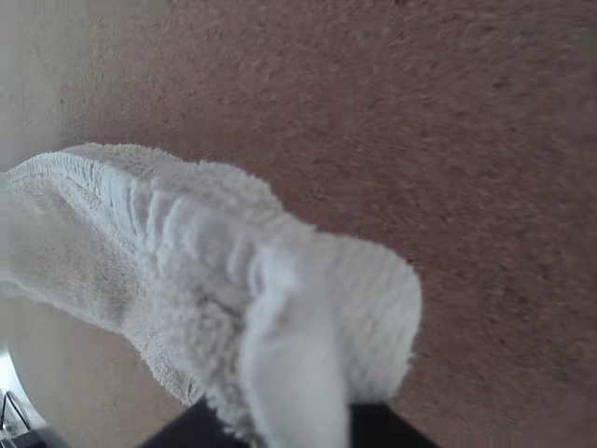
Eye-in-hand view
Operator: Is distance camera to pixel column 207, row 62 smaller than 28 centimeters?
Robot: Yes
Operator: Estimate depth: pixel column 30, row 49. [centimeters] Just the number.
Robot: 27.8
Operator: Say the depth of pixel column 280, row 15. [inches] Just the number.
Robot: 5.6
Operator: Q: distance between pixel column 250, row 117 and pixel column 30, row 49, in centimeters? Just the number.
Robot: 22.5
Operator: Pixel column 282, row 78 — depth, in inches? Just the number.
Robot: 5.8
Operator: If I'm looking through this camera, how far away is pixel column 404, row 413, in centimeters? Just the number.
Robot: 14.8
